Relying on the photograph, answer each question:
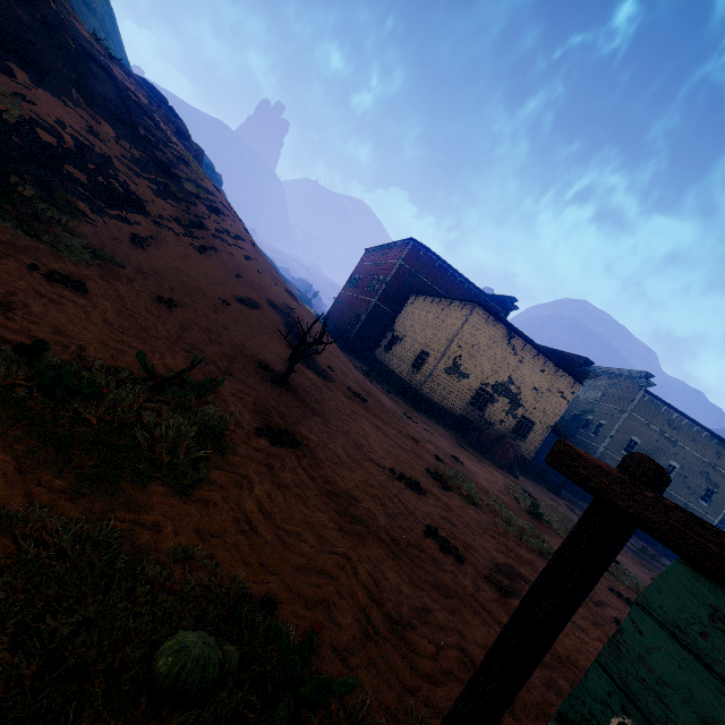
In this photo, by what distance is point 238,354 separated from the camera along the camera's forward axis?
8.94m

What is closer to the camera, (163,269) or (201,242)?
(163,269)

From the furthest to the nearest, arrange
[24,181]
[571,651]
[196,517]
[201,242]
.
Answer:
[201,242] > [24,181] > [571,651] > [196,517]

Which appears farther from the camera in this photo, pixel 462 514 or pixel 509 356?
pixel 509 356

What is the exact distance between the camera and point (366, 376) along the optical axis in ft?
72.8

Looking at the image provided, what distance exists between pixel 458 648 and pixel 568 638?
9.40 ft

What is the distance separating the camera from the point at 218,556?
112 inches

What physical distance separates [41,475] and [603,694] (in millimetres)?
3431

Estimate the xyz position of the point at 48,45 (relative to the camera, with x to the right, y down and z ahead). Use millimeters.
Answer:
(-11693, -11778, 13484)

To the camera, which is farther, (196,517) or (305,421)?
(305,421)

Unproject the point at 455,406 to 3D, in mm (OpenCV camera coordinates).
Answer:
(5769, 2692, 22375)

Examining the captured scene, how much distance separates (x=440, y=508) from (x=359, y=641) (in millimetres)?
4678

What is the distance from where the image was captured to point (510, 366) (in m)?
22.7

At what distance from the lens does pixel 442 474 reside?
9.79 m

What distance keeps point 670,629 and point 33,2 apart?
23191mm

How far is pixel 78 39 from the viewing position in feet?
51.7

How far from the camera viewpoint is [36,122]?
35.1 feet

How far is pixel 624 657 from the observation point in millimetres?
1181

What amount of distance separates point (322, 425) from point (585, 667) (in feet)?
17.9

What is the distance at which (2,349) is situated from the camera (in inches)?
141

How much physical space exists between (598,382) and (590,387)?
3.43 feet

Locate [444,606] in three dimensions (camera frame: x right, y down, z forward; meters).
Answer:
(0.94, 2.78, 4.13)

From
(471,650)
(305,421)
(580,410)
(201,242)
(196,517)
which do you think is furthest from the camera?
(580,410)
